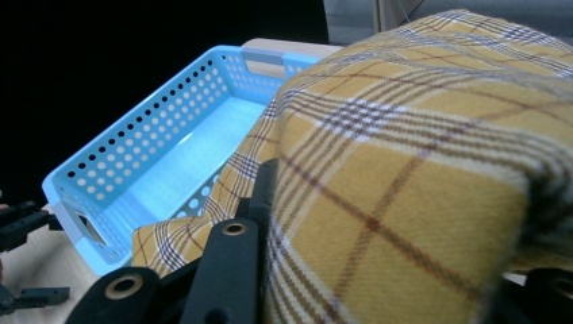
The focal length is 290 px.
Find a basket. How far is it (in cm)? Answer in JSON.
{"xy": [135, 180], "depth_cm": 41.6}
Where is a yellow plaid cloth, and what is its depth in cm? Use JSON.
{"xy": [446, 195], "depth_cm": 4.9}
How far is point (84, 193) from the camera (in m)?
0.37
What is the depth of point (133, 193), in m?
0.40
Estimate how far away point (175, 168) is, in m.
0.41
